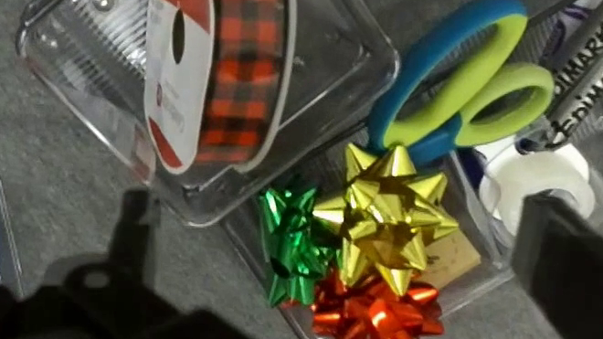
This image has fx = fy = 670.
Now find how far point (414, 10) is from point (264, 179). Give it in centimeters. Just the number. 14.7
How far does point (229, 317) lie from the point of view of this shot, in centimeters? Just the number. 40.2
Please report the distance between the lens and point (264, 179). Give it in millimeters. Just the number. 246
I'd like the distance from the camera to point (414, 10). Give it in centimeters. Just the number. 34.4
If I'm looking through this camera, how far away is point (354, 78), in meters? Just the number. 0.246
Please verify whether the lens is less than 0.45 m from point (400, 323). yep
